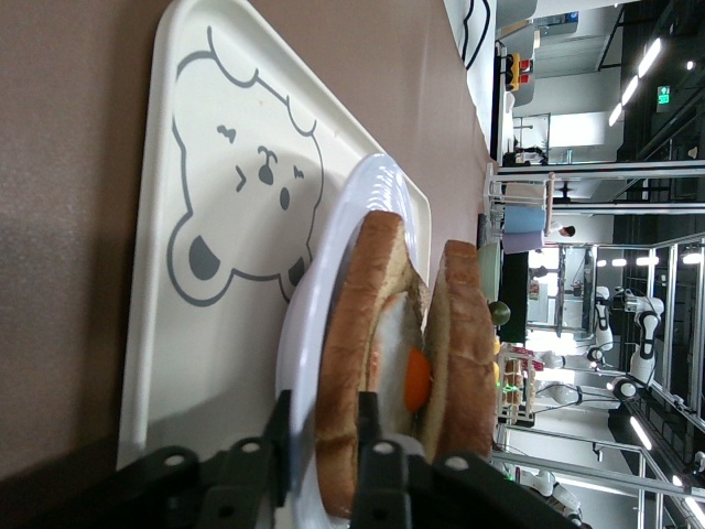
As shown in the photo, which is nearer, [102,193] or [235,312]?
[102,193]

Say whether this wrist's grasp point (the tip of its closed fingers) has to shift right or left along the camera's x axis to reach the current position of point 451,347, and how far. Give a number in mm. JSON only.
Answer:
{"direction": "right", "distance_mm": 49}

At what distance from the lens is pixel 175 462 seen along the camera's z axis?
0.11 metres

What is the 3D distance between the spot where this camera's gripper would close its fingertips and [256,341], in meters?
0.05

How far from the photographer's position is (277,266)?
204mm

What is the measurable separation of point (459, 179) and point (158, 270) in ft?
2.28

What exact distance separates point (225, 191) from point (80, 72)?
62 mm

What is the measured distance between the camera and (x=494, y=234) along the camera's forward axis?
122.4 cm

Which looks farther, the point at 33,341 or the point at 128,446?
the point at 128,446

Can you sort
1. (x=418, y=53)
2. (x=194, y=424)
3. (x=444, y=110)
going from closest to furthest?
(x=194, y=424)
(x=418, y=53)
(x=444, y=110)

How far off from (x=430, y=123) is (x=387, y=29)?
181 mm

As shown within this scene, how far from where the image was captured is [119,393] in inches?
5.02

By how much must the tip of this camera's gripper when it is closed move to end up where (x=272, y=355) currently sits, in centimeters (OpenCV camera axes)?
(-2.9, -2.1, 3.8)

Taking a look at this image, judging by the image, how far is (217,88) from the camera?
0.526 ft

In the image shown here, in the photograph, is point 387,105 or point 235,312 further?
point 387,105

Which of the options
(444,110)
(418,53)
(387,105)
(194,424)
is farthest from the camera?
(444,110)

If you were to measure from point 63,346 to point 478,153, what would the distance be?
1016 millimetres

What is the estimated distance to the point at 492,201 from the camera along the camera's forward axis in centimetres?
119.2

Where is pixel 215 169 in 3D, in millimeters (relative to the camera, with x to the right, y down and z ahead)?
(-53, -38, 160)

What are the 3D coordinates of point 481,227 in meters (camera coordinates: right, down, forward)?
(0.320, -0.106, 1.083)

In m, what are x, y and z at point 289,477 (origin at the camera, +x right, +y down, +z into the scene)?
(-0.021, 0.064, 0.131)

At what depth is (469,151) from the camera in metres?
0.88

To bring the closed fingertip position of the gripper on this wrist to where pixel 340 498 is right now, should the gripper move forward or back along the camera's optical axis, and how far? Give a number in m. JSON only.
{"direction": "back", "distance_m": 0.021}

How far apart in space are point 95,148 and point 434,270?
492 mm

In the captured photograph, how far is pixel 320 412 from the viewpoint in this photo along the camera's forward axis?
0.482 feet

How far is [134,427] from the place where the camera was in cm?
12.7

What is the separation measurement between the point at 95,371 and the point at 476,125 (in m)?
0.97
